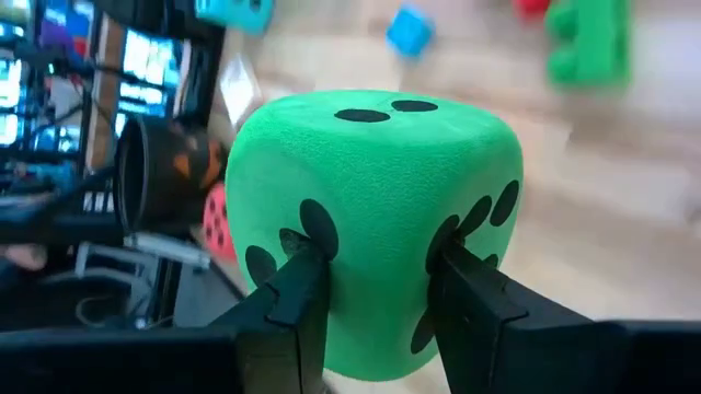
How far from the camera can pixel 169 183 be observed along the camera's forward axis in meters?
0.459

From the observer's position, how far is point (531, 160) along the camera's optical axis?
0.828ft

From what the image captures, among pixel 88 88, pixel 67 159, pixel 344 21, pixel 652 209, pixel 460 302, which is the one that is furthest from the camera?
pixel 67 159

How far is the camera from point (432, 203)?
84mm

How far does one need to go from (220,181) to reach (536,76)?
1.382 ft

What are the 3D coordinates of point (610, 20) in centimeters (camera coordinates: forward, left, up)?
(19.5, -14.5, 9.7)

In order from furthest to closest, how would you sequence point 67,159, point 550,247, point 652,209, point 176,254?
1. point 67,159
2. point 176,254
3. point 550,247
4. point 652,209

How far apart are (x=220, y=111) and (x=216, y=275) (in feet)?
0.902

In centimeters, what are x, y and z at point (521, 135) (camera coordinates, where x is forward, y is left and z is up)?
(25.8, -12.5, 4.3)

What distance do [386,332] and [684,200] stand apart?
20.5cm

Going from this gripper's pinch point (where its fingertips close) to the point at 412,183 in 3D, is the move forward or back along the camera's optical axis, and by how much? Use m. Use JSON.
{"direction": "back", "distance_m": 0.027}

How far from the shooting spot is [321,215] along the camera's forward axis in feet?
0.300

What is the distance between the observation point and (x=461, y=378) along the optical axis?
78 mm

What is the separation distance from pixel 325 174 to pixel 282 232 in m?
0.030

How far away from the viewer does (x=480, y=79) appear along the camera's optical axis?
11.09 inches

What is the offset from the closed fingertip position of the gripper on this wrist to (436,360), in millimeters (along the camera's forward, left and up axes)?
(189, -63, -121)

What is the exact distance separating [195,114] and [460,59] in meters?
0.488

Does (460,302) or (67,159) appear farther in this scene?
(67,159)

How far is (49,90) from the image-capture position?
5.686 feet

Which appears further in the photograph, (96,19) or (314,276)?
(96,19)

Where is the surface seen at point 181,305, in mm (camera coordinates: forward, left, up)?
(699, 331, -219)

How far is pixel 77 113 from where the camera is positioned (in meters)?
1.525

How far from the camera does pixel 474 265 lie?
0.272 ft

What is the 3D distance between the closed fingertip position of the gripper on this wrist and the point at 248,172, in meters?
0.049

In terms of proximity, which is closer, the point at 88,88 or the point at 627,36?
the point at 627,36

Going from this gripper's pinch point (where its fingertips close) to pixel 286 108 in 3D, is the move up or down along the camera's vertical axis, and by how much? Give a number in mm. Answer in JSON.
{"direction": "up", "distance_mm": 45}

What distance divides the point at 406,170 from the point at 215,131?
0.591 meters
